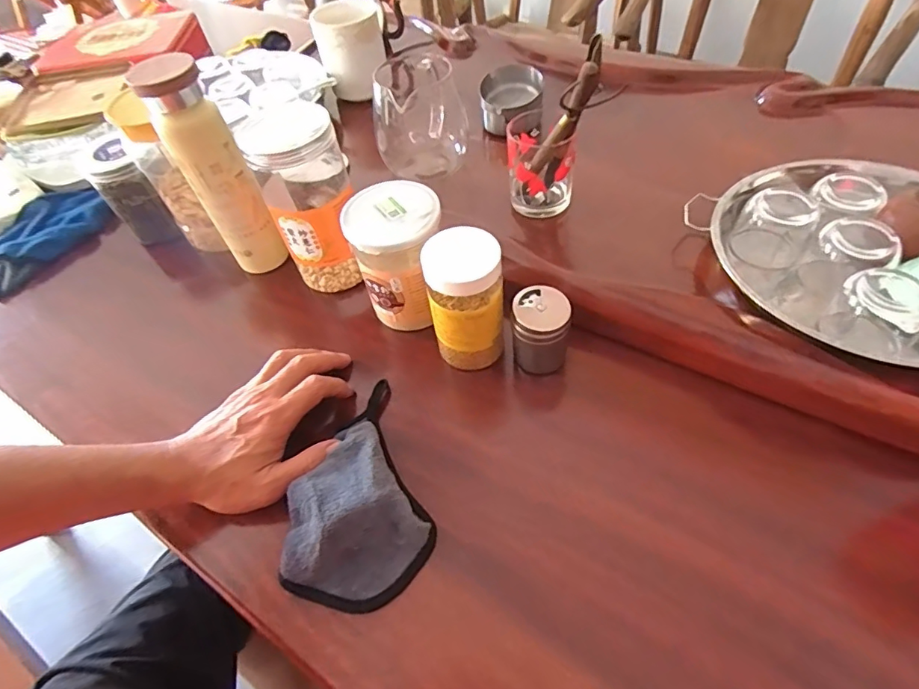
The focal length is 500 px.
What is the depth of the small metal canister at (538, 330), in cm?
43.3
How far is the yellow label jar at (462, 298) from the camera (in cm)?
42.6
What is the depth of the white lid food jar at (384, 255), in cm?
45.9
